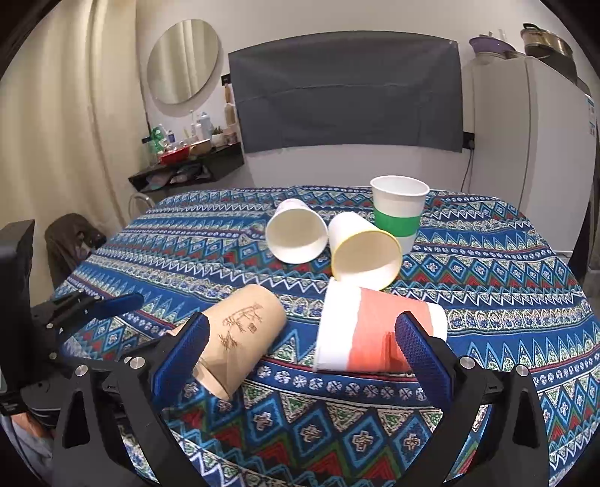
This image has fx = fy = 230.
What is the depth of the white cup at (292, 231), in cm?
29.9
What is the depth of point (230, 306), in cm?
16.7
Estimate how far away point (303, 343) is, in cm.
19.6
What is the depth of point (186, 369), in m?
0.08
